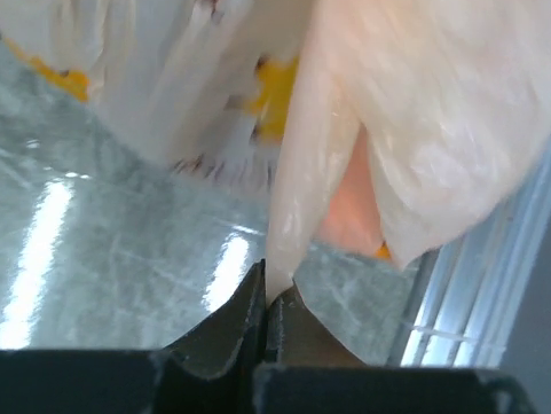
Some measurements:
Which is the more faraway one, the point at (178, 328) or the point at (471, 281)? the point at (471, 281)
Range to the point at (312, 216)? 11.5 centimeters
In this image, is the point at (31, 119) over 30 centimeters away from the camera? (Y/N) N
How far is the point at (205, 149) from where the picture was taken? 16.6 centimeters
